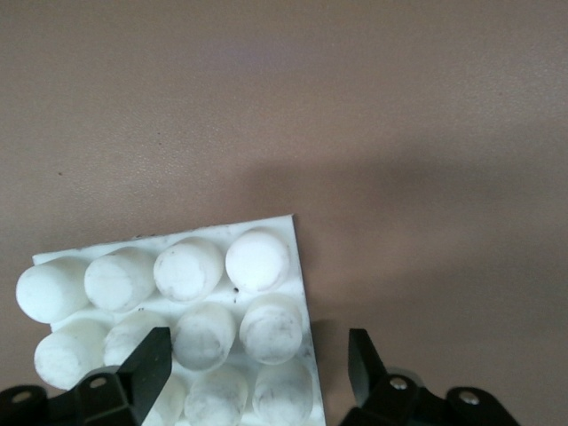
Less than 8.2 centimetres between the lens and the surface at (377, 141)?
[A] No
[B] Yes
[A] No
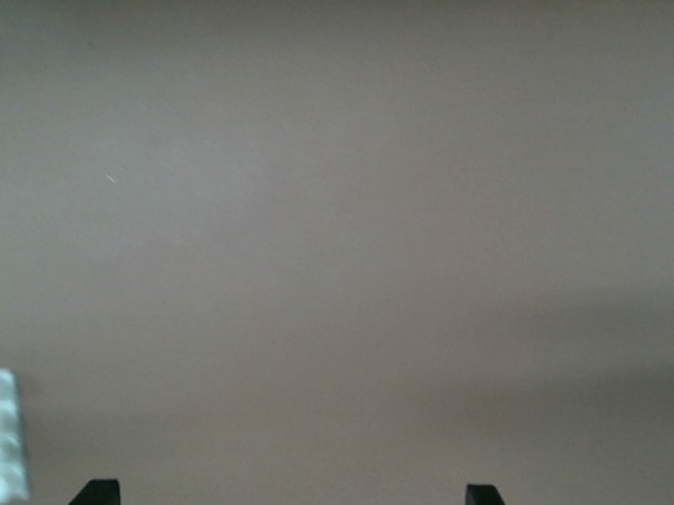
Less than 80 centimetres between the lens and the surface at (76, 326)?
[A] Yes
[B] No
[A] Yes
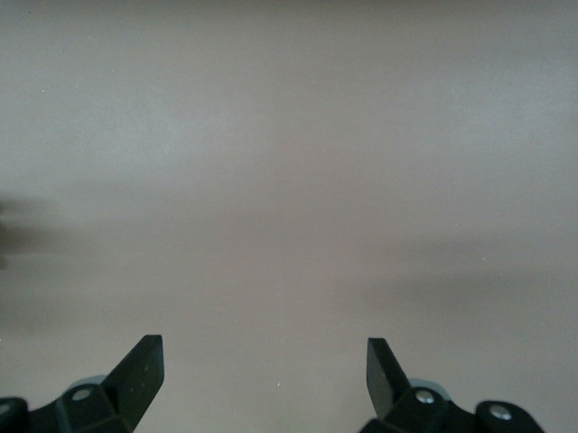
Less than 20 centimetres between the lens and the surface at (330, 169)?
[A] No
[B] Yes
[A] No
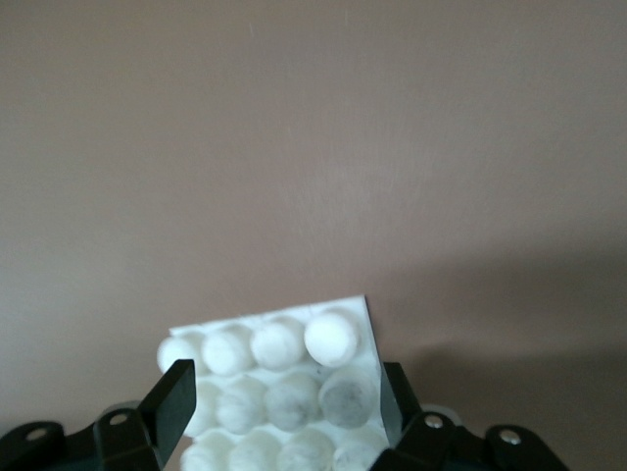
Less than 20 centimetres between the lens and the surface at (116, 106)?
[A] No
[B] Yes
[A] No
